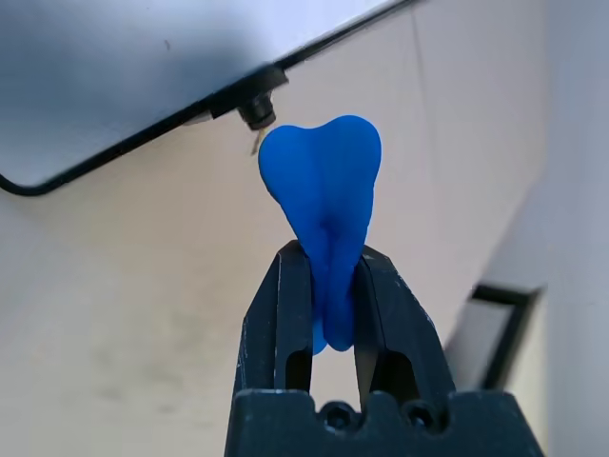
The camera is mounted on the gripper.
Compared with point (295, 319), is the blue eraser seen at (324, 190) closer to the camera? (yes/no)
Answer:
No
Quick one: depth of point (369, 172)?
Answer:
Around 10 centimeters.
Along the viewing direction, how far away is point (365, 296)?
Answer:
Its depth is about 9 centimeters.
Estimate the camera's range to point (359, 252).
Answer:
10 centimeters, roughly.
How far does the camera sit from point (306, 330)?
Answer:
Around 8 centimeters.
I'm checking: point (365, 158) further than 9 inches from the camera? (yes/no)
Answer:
No
